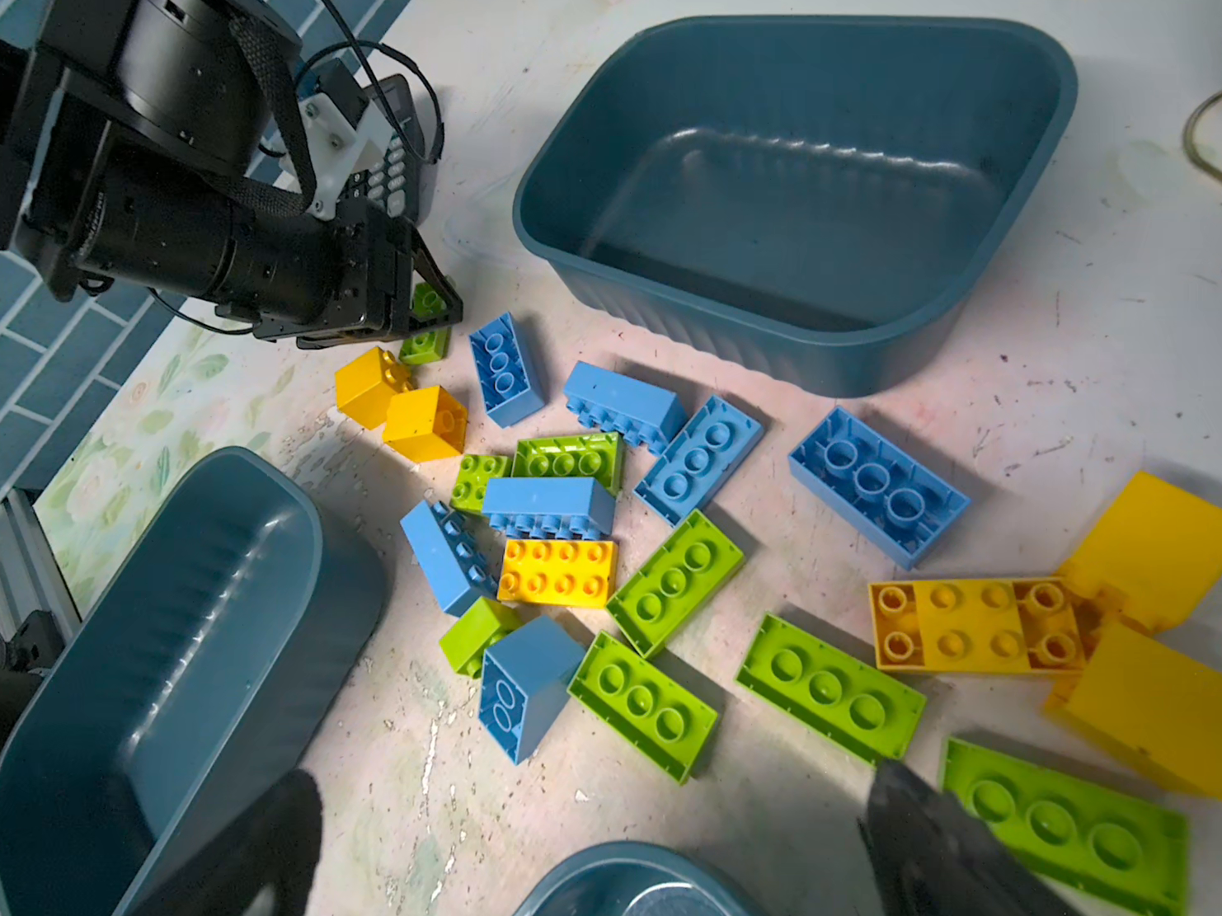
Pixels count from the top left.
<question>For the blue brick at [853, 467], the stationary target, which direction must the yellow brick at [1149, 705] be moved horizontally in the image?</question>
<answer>left</answer>
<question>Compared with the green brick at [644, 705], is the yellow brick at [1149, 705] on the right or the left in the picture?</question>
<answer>right</answer>
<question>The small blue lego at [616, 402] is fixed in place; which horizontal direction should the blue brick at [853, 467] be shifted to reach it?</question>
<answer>left</answer>
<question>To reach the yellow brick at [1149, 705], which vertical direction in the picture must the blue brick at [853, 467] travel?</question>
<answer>down</answer>
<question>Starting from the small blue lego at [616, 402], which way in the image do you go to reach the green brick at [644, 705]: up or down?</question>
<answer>down</answer>
